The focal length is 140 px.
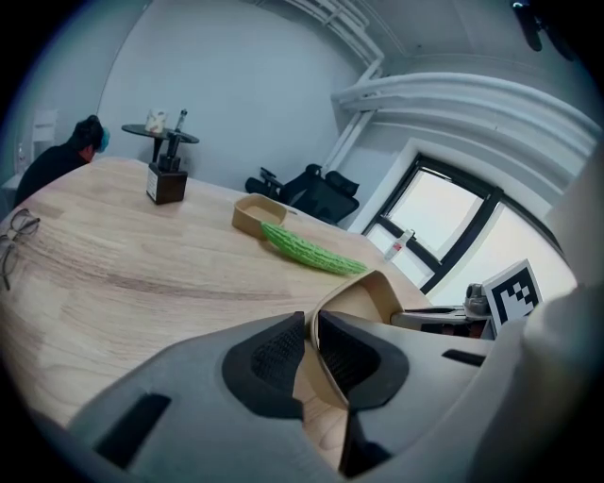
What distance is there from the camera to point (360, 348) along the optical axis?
0.203 ft

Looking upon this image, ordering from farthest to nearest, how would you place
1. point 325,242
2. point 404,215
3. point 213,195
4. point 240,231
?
point 404,215 > point 325,242 > point 213,195 > point 240,231

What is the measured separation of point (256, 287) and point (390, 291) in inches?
7.43

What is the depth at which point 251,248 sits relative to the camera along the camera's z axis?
0.26m

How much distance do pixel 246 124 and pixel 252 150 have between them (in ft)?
1.08

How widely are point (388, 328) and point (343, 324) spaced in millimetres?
27

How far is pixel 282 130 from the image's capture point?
151.5 centimetres

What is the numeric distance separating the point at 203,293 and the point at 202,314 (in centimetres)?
2.8

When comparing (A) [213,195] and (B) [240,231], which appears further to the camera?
(A) [213,195]

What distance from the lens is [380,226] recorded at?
1.49 meters

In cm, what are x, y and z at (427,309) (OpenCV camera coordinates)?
(18.7, 10.5, 16.8)

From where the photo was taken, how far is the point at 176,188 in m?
0.22

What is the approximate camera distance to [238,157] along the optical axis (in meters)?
1.52

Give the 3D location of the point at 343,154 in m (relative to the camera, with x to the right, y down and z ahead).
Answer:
(0.469, -1.073, 1.556)

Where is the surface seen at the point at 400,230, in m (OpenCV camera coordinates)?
(0.958, -0.113, 1.285)

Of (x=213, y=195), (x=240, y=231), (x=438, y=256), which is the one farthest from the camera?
(x=438, y=256)

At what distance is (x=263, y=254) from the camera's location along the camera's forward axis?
0.27 meters

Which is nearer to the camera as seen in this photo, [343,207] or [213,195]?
[213,195]

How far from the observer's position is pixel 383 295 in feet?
0.57

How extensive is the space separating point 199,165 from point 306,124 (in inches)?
56.77

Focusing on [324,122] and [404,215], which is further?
[324,122]

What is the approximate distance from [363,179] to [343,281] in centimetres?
149.7

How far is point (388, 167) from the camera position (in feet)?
4.05
